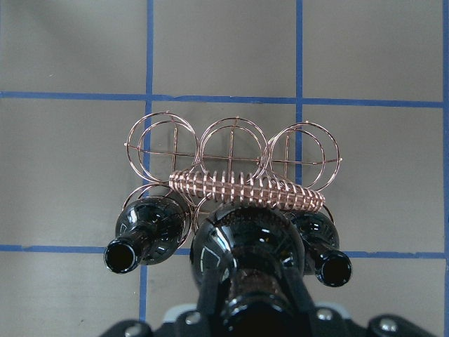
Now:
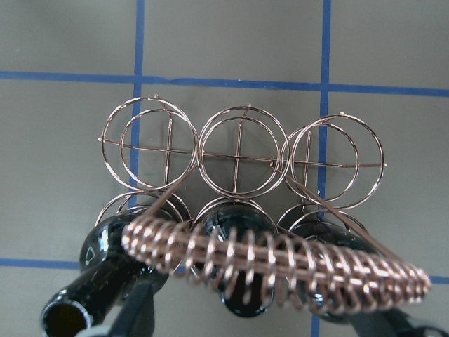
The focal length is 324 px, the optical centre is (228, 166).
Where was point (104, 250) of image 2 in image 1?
[134, 222]
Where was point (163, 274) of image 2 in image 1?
[175, 242]
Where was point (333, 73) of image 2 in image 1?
[305, 89]
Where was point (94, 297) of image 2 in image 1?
[135, 245]
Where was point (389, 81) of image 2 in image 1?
[351, 95]
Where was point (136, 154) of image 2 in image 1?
[148, 158]
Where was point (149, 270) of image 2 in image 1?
[166, 238]
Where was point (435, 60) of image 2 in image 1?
[387, 77]
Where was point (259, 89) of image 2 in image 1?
[246, 103]
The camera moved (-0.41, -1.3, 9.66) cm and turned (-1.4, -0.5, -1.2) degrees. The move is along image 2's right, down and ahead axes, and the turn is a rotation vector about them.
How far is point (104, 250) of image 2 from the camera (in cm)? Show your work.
Match in image 1: (134, 222)
Lens distortion: small
Corrected for the turn = (134, 222) rotated by (1.4, 0.5, 1.2) degrees = (136, 212)
Shift in y = 212 - 250 = -38 px
Pixels from centre = 212 - 166 = 46 px
Depth = (focal length × move down - pixels from centre × move ahead) / shift = (324 × (-1.3) - 46 × 9.66) / (-38) = (-421.2 - 444.36) / (-38) = -865.56 / (-38) = 22.8 cm
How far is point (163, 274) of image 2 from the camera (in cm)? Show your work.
Match in image 1: (175, 242)
Lens distortion: small
Corrected for the turn = (175, 242) rotated by (1.4, 0.5, 1.2) degrees = (177, 233)
Shift in y = 233 - 274 = -41 px
Pixels from centre = 233 - 166 = 67 px
Depth = (focal length × move down - pixels from centre × move ahead) / shift = (324 × (-1.3) - 67 × 9.66) / (-41) = (-421.2 - 647.22) / (-41) = -1068.42 / (-41) = 26.1 cm
